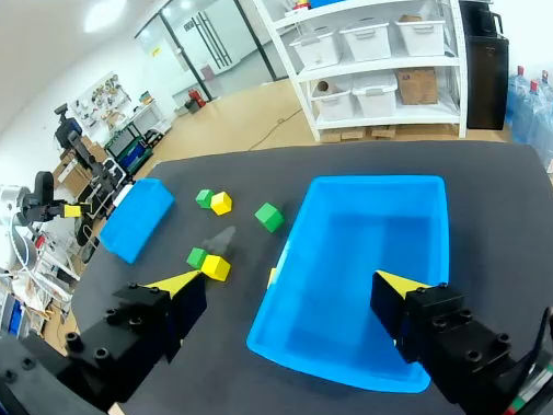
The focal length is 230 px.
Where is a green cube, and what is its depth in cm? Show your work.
Location: (268, 215)
Endpoints: (260, 207), (279, 226)
Size in pixels = √((279 − 260)² + (226 − 207)²) = 27 px
True size ≈ 4.2 cm
Depth = focal length × true size ÷ size in pixels = 230 × 4.2 ÷ 27 = 35.8 cm
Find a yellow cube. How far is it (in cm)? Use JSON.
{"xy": [215, 267], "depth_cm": 32.5}
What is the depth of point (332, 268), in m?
0.28
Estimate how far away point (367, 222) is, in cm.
31.1
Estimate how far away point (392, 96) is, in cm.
129.4
